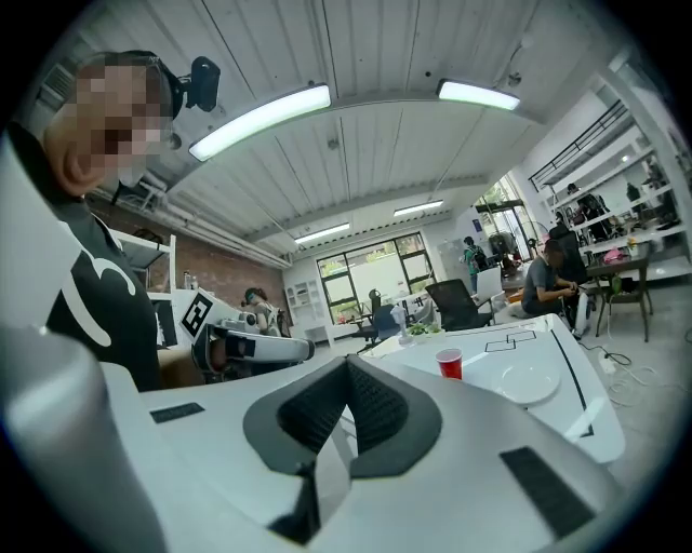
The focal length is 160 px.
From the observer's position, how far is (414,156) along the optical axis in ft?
6.886

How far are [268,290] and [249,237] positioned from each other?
136.5 cm

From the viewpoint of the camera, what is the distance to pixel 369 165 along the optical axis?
7.151 feet

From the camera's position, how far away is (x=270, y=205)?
2.470 m

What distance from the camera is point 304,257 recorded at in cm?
457.9

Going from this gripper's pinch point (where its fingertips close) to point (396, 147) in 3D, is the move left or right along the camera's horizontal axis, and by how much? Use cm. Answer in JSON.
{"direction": "right", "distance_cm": 70.7}

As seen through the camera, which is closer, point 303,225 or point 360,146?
point 360,146

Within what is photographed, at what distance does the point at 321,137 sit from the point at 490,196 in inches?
260.83

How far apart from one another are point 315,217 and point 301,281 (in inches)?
82.42

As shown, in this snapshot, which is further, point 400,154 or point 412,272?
point 412,272

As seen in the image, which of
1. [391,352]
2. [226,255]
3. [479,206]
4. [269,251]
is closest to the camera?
[391,352]

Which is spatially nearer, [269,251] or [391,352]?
[391,352]

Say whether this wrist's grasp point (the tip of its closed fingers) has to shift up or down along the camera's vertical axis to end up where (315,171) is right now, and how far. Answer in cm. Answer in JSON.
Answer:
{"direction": "up", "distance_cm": 154.3}

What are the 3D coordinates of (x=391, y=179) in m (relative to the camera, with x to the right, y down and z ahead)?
(0.812, -1.737, 2.611)

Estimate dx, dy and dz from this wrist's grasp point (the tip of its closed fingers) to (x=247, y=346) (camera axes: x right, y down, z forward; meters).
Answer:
(-0.105, 0.025, 0.053)

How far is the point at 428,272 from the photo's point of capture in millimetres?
4322

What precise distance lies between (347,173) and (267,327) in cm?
241.4

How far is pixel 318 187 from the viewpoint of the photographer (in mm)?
2396

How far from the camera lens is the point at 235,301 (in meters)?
2.529

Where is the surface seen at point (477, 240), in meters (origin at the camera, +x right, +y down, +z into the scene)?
(4.166, -1.167, 4.323)

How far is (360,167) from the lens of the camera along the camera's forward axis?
7.185 feet

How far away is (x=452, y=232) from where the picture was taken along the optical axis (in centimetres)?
435.2

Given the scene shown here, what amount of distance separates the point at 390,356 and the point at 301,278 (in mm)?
4196

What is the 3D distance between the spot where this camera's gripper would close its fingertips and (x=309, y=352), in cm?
8.4

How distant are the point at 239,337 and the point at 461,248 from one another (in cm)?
518.6

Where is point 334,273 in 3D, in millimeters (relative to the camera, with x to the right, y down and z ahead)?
(-328, -85, 4501)

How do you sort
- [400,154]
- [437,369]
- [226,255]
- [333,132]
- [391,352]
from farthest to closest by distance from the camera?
[226,255], [400,154], [333,132], [391,352], [437,369]
